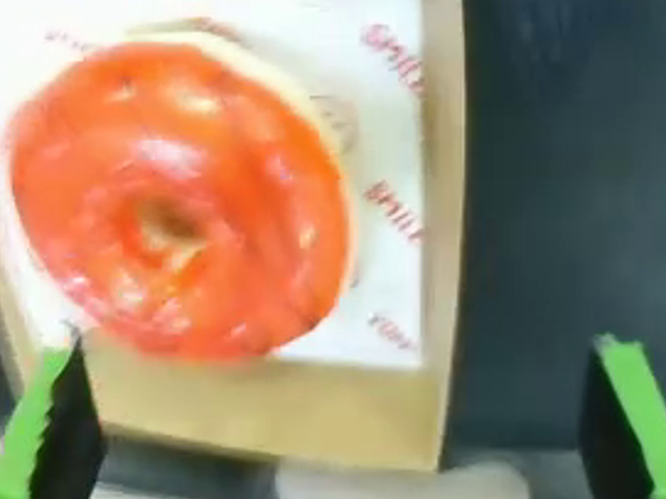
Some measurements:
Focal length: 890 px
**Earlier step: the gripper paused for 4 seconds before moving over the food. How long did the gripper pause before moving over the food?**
The gripper paused for 4 seconds.

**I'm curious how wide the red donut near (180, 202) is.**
The red donut near (180, 202) is roughly 9.2 centimetres across.

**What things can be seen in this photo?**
A glazed donut, printed white paper, a tan tray or box, a dark surface, and green-and-black gripper fingers.

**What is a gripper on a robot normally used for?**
Grasping and moving objects.

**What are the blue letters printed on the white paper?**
The letters printed on the white paper are red, not blue.

